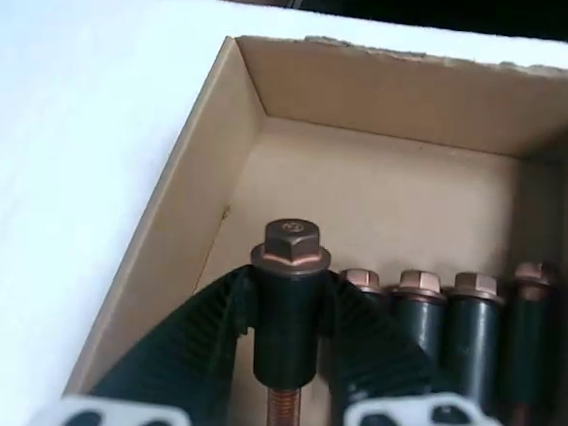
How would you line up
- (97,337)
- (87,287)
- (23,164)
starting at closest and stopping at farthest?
(97,337) → (87,287) → (23,164)

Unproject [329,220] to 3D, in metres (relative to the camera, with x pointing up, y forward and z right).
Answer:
(-0.003, 0.193, 0.020)

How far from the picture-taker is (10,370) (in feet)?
0.638

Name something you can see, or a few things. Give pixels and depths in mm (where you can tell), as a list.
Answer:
- dark sleeve [289,339]: 124 mm
- cardboard box [391,92]: 183 mm
- thread [285,416]

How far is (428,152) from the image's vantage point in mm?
199

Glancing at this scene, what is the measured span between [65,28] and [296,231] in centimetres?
23.9

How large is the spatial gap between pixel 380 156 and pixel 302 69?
0.053 meters

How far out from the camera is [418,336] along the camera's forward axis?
15.8 cm

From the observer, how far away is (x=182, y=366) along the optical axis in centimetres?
9.1

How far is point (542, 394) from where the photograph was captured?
147mm

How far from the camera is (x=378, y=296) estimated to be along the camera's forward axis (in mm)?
172

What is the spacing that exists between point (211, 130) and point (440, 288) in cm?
10.9

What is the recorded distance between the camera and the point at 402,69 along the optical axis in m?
0.171

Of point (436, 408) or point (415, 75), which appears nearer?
point (436, 408)

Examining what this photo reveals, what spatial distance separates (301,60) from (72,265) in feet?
0.463

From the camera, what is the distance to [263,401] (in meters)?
0.171

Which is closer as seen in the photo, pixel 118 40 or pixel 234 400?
pixel 234 400

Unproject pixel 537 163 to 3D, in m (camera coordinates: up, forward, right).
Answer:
(0.021, 0.189, 0.109)
